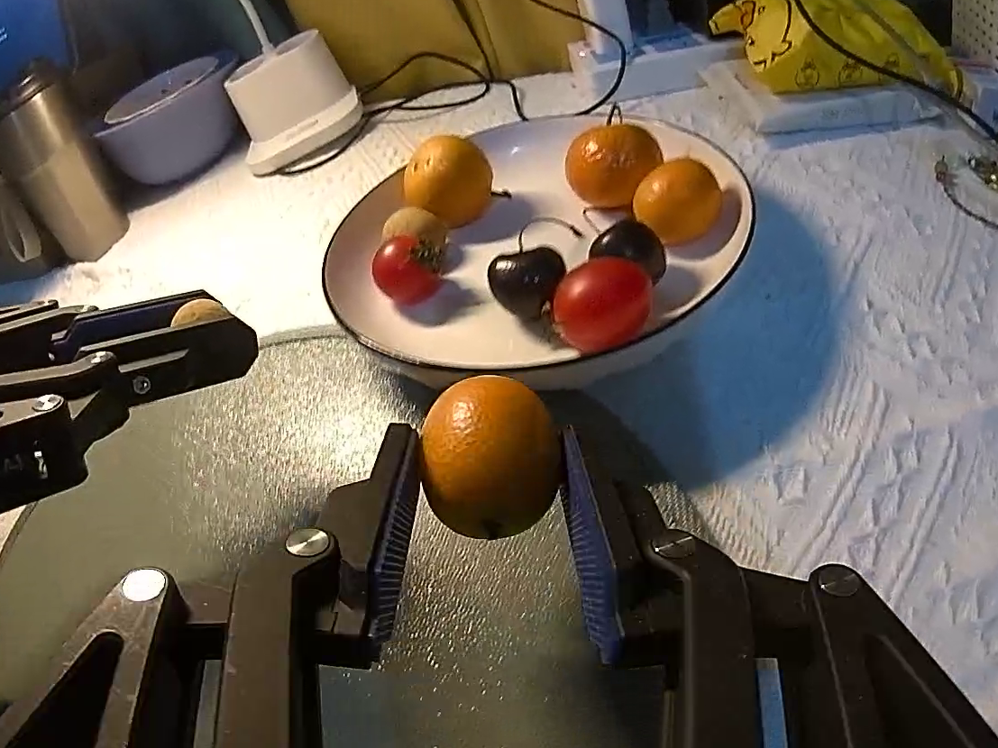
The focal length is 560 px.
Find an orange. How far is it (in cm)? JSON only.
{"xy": [487, 437], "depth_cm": 10.6}
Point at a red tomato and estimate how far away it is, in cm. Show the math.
Position in the image: (602, 299)
Edges: (553, 305), (651, 305)
Size in the image = 651 - 553 = 98 px
True size ≈ 3.2 cm
Distance = focal length × true size / size in the image = 560 × 3.2 / 98 = 18.3 cm
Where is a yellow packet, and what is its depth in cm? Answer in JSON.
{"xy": [788, 55], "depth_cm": 24.9}
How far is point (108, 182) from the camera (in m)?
0.379
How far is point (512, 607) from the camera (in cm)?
13.4
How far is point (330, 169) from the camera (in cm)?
37.9
